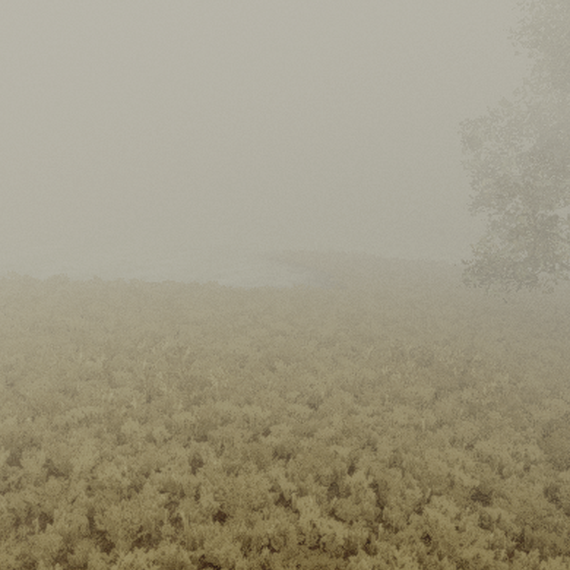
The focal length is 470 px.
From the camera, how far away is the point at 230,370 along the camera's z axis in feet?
45.9

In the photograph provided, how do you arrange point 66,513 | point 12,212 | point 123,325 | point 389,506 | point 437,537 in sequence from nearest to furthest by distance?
point 66,513 → point 437,537 → point 389,506 → point 123,325 → point 12,212

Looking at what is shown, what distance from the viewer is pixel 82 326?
55.9 ft

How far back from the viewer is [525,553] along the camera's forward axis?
7578mm

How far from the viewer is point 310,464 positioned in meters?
9.08

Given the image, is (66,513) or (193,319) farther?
(193,319)

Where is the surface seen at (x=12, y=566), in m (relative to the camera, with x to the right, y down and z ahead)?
(-3.60, 3.72, 5.62)

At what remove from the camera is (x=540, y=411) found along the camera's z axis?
42.6 ft

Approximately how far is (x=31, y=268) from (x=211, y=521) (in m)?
24.8

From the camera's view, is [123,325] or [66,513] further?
[123,325]

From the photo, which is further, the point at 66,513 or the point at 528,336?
the point at 528,336

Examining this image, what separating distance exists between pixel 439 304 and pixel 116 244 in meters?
27.5

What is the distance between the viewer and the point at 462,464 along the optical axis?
1010cm

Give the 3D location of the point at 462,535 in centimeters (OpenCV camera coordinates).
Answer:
(275, 395, 741)

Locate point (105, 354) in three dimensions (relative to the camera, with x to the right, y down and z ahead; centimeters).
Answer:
(-519, 202, 1292)

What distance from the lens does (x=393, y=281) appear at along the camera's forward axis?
33.2 metres

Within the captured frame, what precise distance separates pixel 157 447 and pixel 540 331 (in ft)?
63.6

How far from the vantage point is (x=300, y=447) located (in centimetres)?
1021

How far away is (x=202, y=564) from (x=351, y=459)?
14.0ft

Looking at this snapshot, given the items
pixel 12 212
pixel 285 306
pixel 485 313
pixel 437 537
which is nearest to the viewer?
pixel 437 537
